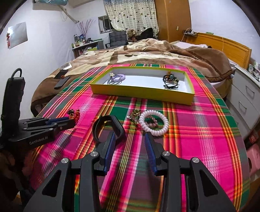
(1) How far away does the surface at (94, 159) sit from the point where this was shot? Round it.
Solution: Approximately 0.07 metres.
(2) Please give distance of the black wristband @ (108, 128) from the surface at (94, 159). Round it.
Solution: It's about 0.12 metres.
(3) Which of the black wristband @ (108, 128) and the surface at (121, 149) is the camera farther from?
Solution: The black wristband @ (108, 128) is the more distant one.
(4) For my depth test, please say which of the yellow-green tray @ (143, 93) and the surface at (65, 47) is the farther object.
Solution: The farther one is the surface at (65, 47).
(5) Tell me the depth offset from the surface at (132, 50) to the surface at (140, 30). Round it.
Solution: Roughly 0.98 metres farther from the camera.
